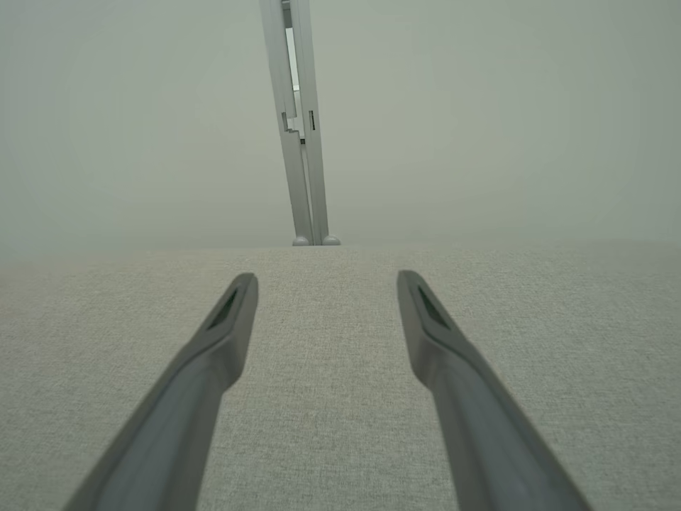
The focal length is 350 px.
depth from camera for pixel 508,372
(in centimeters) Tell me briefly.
Close to 25.8 centimetres.
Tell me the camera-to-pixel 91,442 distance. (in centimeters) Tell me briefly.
Its depth is about 22.2 centimetres.
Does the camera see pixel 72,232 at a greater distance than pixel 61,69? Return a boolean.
True
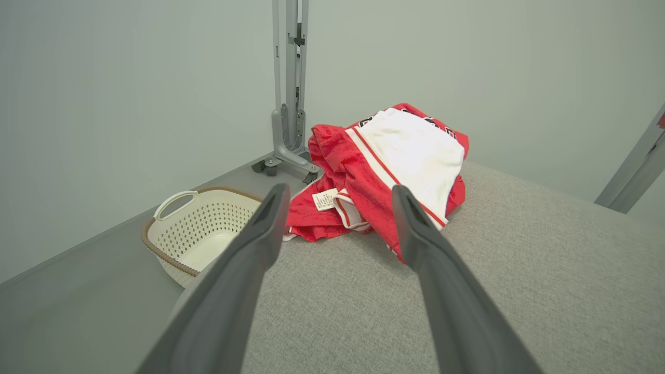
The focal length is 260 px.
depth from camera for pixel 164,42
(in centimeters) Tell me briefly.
Close to 54.8 centimetres.
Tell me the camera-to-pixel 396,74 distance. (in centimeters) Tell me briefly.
Its depth is about 76.6 centimetres.
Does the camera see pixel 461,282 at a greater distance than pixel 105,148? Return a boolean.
False
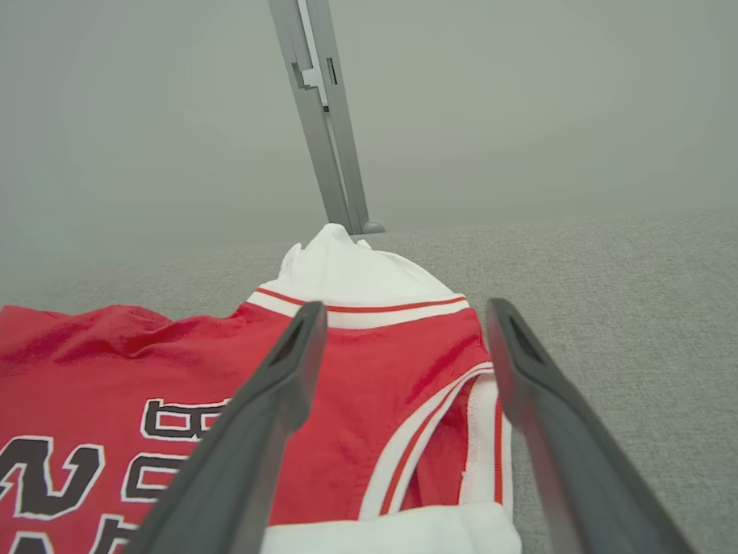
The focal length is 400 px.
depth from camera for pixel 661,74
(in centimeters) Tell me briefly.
Close to 50.6 centimetres.
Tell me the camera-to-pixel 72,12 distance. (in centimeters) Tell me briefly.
Its depth is about 60.0 centimetres.
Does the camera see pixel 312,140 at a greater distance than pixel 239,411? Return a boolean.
True
